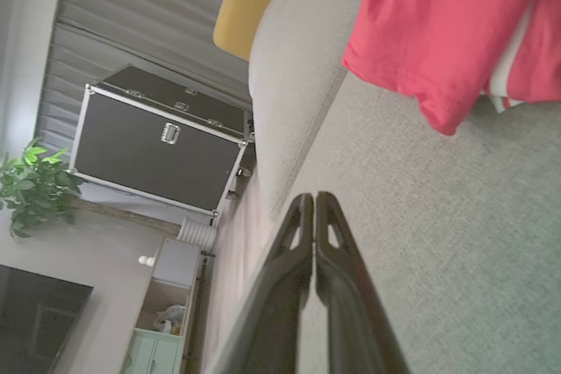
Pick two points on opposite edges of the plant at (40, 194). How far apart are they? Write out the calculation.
Actual size ≈ 65.1 cm
Edges: (16, 156), (56, 220)
Size in the image = sqrt((56 - 16)^2 + (220 - 156)^2) = 75 px
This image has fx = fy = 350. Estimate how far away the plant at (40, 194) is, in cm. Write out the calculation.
Depth = focal length * actual size / size in the image = 350 * 65.1 / 75 = 303.8 cm
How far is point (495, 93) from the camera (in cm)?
15.6
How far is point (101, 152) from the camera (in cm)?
258.3
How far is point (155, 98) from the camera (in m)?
2.675
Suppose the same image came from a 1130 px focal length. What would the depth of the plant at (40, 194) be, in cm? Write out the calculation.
Depth = focal length * actual size / size in the image = 1130 * 65.1 / 75 = 980.8 cm
